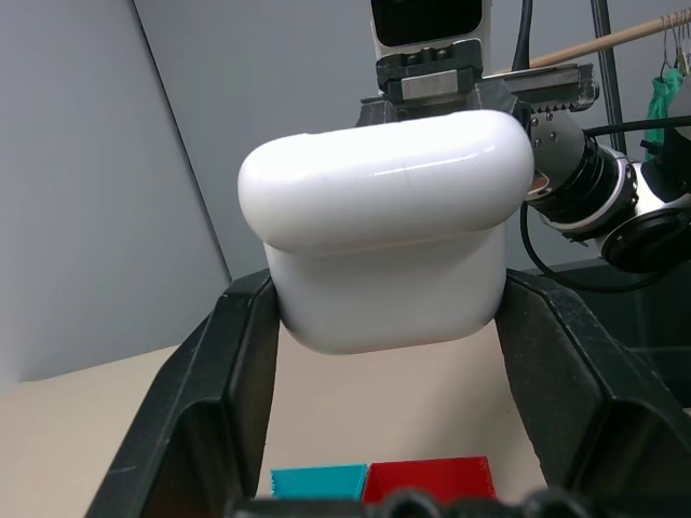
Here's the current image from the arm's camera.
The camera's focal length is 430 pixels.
**From where the camera is, is the spot at pixel x=655, y=251 the more distant one compared to the spot at pixel x=497, y=245?**
yes

**Please tell me the depth of the spot at pixel x=469, y=201 as seen from the camera.**
0.070 m

**Estimate how far from the lens the spot at pixel x=578, y=300 is.**
0.074 m

